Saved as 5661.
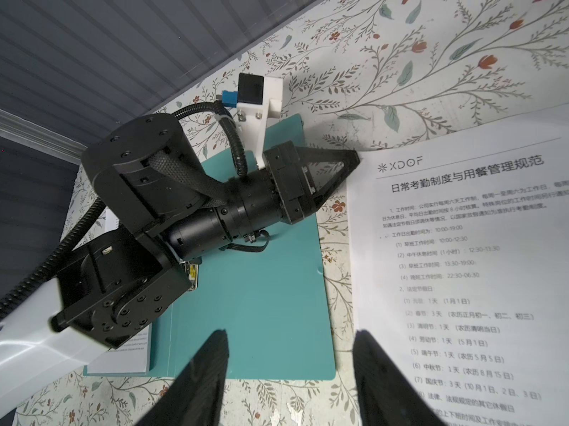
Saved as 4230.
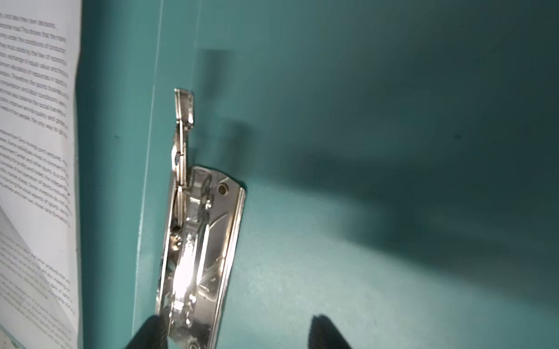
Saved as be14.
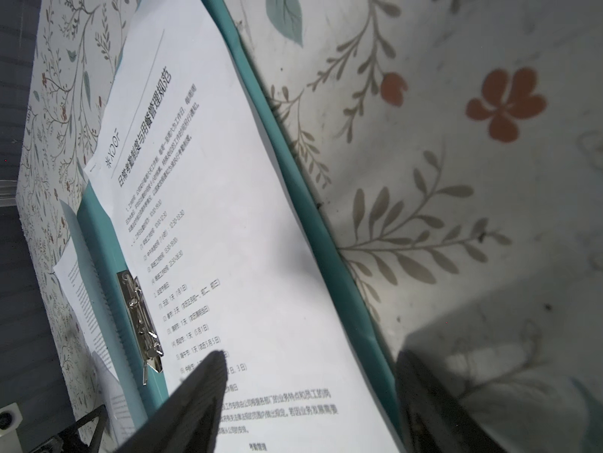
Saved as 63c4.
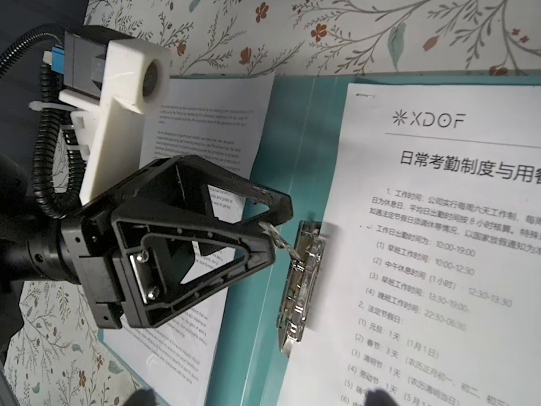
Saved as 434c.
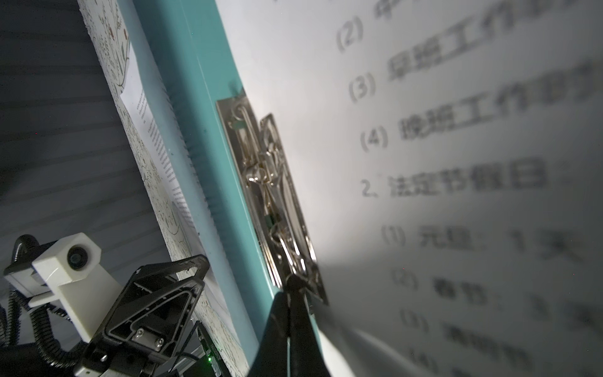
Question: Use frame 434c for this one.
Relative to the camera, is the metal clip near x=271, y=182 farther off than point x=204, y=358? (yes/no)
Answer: no

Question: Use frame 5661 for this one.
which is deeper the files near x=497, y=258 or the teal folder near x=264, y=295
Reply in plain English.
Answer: That would be the teal folder.

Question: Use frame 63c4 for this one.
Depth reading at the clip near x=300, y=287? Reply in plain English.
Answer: Around 284mm.

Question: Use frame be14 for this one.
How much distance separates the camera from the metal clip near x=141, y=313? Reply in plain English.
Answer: About 243mm from the camera.

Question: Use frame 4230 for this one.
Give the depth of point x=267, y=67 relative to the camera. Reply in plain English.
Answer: I'd say 115mm.

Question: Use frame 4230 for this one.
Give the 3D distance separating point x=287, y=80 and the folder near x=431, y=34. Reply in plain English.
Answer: roughly 46mm

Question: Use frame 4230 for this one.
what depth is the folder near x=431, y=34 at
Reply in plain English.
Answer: 97mm or so.

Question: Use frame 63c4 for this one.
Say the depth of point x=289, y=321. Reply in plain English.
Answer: Its depth is about 287mm.

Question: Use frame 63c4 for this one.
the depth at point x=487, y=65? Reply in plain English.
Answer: Around 229mm.

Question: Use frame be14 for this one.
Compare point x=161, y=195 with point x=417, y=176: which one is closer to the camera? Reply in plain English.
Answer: Point x=417, y=176 is nearer.

